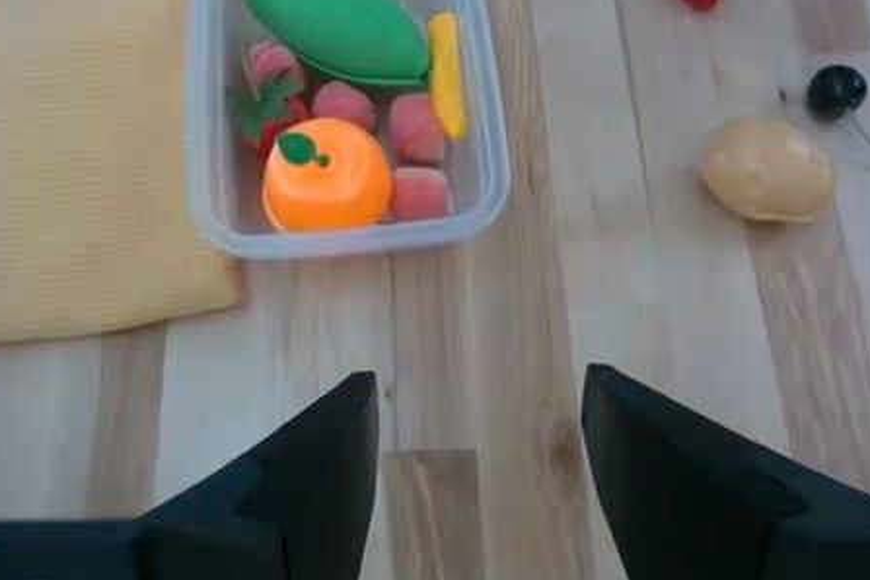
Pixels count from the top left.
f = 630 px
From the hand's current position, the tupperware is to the right.
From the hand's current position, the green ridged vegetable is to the left.
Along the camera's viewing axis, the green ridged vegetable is 27.5 centimetres out.
